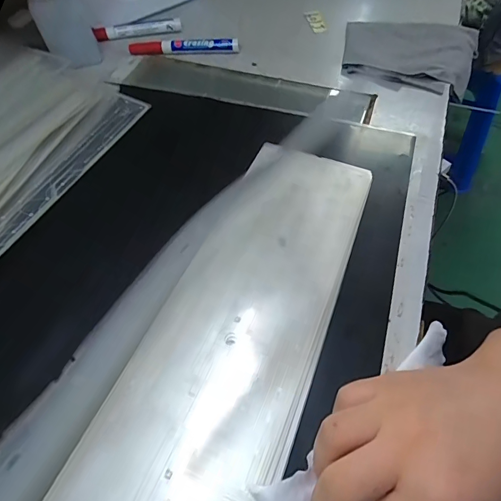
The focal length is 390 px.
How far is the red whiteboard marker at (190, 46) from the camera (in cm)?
50.5
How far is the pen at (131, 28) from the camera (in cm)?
53.1
